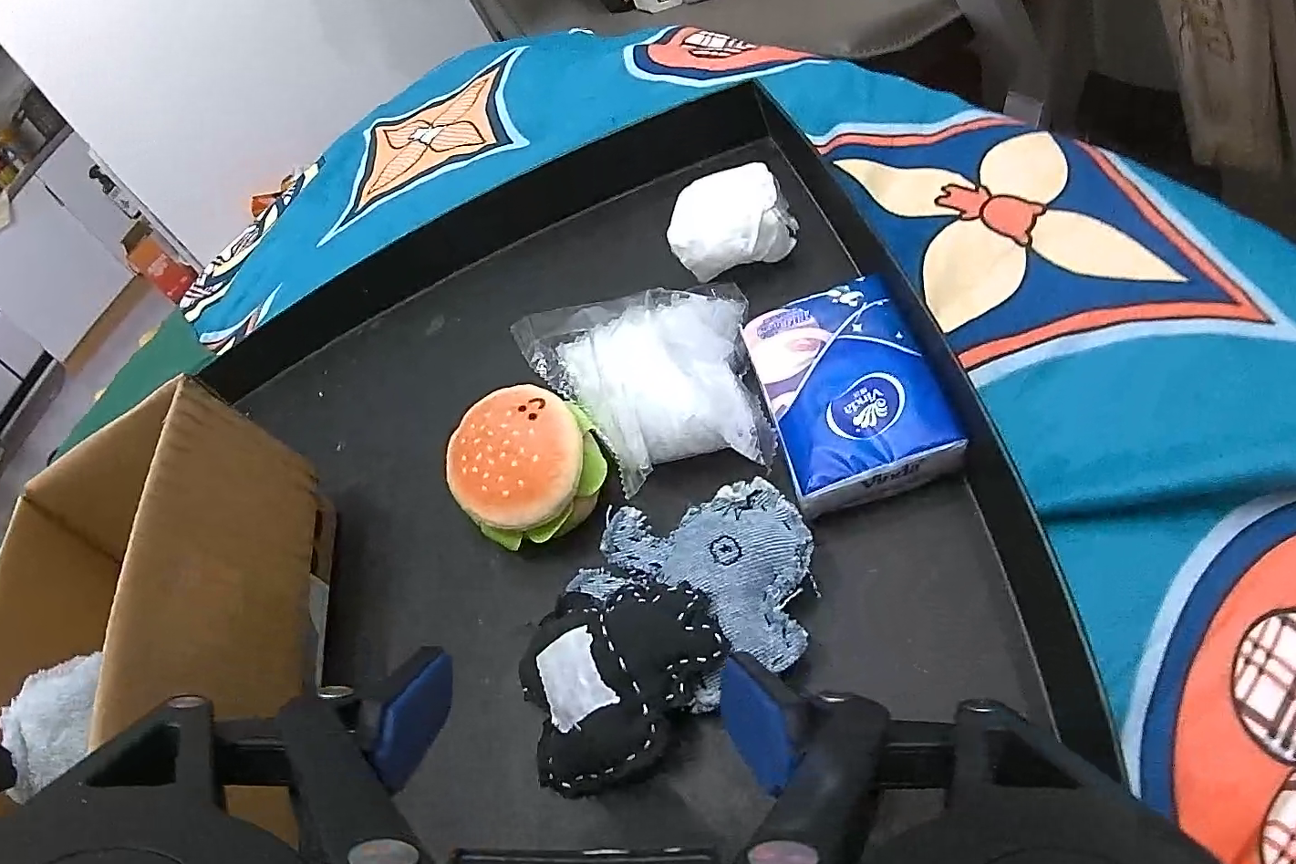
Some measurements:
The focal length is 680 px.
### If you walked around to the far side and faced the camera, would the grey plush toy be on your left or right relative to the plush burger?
Left

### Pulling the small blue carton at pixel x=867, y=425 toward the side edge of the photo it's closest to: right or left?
Right

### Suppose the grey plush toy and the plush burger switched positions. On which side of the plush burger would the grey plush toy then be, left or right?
Left

